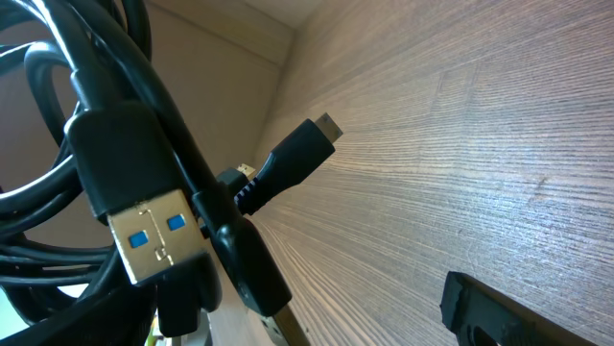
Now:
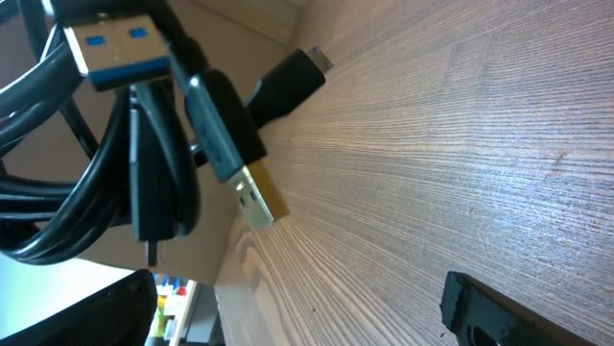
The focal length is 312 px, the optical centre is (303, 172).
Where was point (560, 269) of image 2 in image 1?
[545, 290]
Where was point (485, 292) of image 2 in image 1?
on the gripper
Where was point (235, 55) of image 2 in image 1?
[231, 74]
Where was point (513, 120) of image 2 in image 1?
[498, 145]
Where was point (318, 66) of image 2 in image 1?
moved
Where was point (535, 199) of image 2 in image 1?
[520, 222]
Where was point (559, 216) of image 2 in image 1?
[542, 239]
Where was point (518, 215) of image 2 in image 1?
[504, 237]
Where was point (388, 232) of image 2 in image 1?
[380, 252]
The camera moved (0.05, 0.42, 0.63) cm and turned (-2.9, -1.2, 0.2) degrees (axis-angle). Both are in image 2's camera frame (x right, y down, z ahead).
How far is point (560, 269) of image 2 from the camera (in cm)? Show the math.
In image 1: (545, 290)
Lens distortion: small
Without the rotation = (545, 290) rotated by (2.9, 1.2, -0.2) degrees = (552, 273)
Disparity in x = 552 − 560 = -8 px, too small to triangulate
Depth by eye ≈ 15.1 cm
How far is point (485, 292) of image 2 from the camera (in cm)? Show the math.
In image 1: it moves with the camera, so can't triangulate
Depth by eye ≈ 7.8 cm
